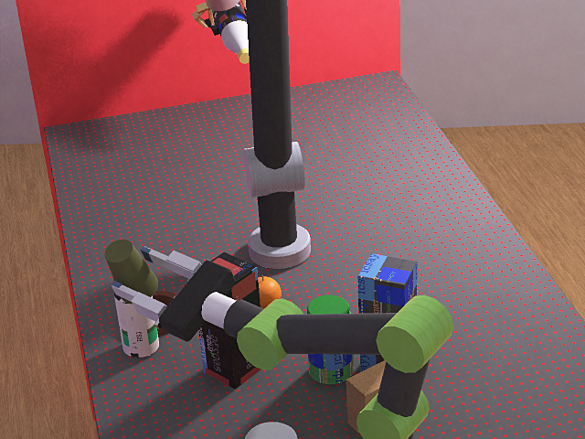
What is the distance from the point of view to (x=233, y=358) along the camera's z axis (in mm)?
2013

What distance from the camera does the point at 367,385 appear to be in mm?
1898

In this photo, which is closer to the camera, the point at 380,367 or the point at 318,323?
the point at 318,323

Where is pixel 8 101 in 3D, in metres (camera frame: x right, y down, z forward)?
(-1.032, -0.430, 4.550)

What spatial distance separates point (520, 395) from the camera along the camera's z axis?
1996mm

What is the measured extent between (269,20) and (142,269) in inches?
17.77

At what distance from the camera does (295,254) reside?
2.32 metres

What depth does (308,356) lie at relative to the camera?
204.0 cm

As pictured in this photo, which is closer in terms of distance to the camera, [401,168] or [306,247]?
[306,247]

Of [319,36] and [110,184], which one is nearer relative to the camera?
[110,184]

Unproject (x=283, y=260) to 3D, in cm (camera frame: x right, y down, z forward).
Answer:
(-1.6, 7.5, 231.2)

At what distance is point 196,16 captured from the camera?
101.48 inches

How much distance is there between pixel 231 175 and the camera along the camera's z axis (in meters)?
2.63

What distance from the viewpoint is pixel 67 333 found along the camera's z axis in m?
3.66

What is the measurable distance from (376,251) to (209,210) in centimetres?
36.6

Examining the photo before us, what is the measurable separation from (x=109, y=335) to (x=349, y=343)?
640 millimetres

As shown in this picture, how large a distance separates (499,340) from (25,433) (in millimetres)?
1627

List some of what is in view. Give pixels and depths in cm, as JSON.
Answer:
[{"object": "bottle", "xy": [234, 30], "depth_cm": 258.6}]
